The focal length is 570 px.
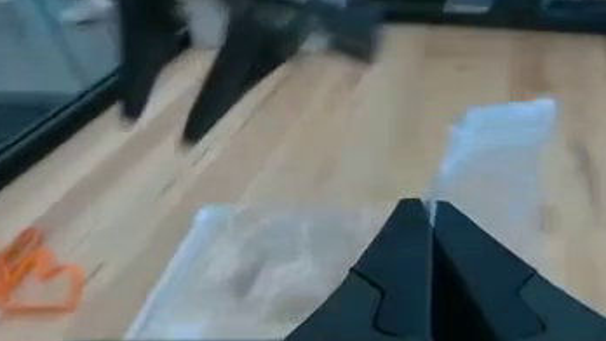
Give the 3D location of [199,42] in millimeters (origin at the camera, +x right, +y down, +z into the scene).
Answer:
(-116, -147, 656)

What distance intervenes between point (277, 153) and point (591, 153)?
0.812ft

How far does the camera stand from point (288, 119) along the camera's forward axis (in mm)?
505

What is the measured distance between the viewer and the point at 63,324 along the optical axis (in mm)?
337

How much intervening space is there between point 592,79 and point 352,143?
253mm

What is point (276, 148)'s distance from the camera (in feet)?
1.537

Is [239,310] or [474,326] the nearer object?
[474,326]

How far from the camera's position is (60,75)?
253.4 centimetres

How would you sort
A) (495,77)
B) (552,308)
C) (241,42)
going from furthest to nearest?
(495,77)
(241,42)
(552,308)

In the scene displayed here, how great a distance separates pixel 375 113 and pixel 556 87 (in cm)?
17.7

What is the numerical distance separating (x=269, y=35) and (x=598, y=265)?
0.770ft

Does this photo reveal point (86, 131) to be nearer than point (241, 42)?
No

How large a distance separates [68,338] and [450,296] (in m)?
0.297

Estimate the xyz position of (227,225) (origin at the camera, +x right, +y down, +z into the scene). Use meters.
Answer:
(-0.049, 0.036, 0.392)

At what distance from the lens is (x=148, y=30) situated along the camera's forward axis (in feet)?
0.992

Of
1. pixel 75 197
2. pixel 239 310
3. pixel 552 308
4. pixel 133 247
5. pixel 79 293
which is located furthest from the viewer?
pixel 75 197

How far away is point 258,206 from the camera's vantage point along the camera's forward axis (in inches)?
15.99

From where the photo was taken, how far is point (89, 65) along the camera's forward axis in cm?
259.7

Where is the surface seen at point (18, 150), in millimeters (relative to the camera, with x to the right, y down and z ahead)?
(-222, -17, 474)

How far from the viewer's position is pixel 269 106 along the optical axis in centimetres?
52.7

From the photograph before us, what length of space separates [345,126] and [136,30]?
0.743 feet

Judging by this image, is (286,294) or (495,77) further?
(495,77)

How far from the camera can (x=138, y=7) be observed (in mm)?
295
